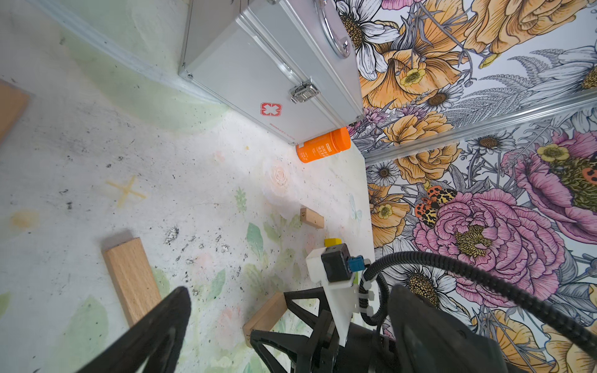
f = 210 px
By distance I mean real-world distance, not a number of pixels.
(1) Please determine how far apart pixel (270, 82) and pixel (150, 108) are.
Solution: 14.7cm
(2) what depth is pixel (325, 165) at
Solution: 58.3cm
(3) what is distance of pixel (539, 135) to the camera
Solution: 68.1cm
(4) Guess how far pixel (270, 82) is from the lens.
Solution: 28.4cm
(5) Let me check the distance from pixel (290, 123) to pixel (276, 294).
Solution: 26.7cm
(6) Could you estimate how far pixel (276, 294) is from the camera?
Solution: 32.5cm
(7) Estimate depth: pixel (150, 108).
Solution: 23.3cm
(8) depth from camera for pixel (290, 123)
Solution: 37.8cm
